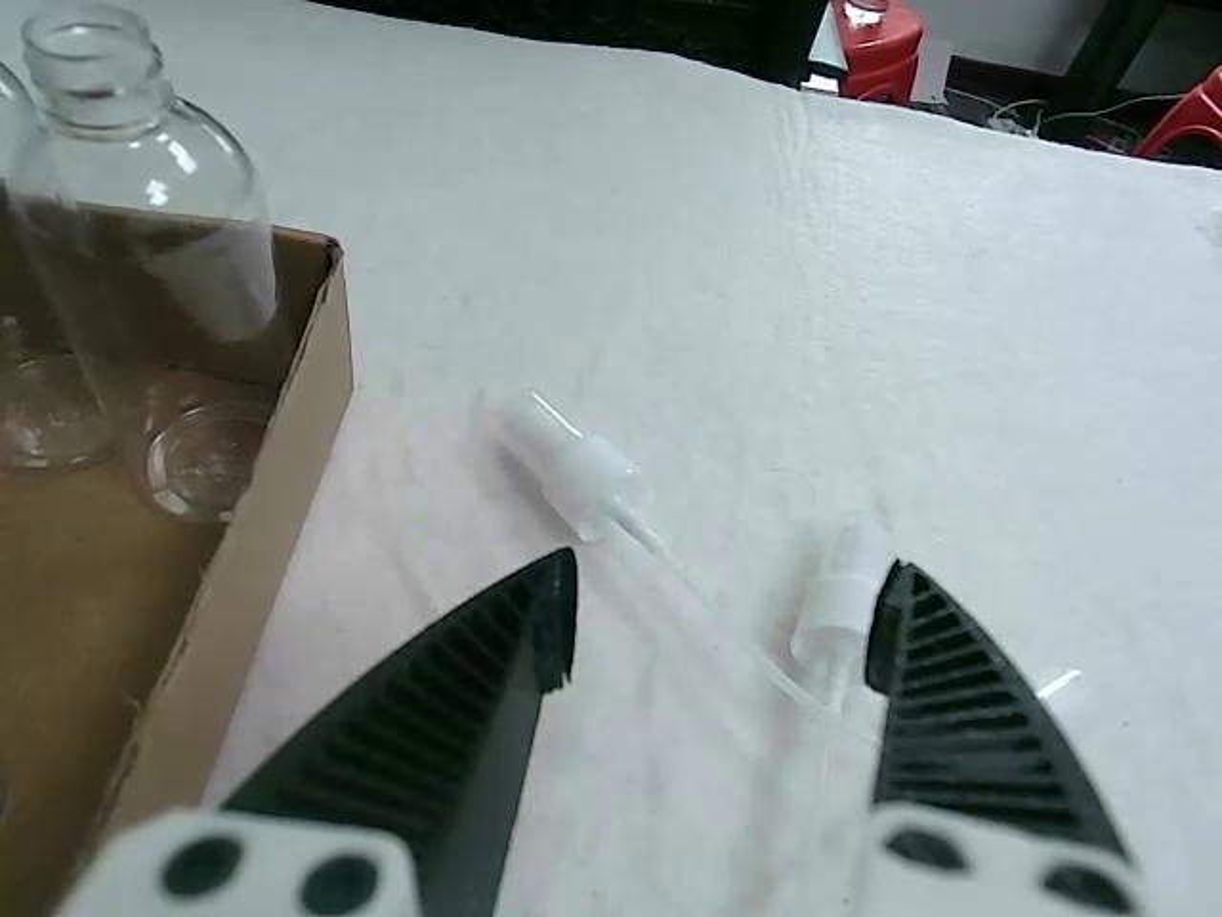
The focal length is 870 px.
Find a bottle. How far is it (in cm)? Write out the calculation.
Location: (138, 199)
Edge pixels: (55, 303), (262, 205)
Span in the image = sqrt((262 - 55)^2 + (303 - 205)^2) = 229 px
True span: about 4.1 cm
Distance from the camera = focal length * true span / span in the image = 870 * 4.1 / 229 = 15.6 cm
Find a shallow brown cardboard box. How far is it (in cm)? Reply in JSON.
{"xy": [134, 610], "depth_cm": 19.5}
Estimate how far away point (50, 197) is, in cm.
14.2
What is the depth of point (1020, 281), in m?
0.320
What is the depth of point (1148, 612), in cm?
23.8
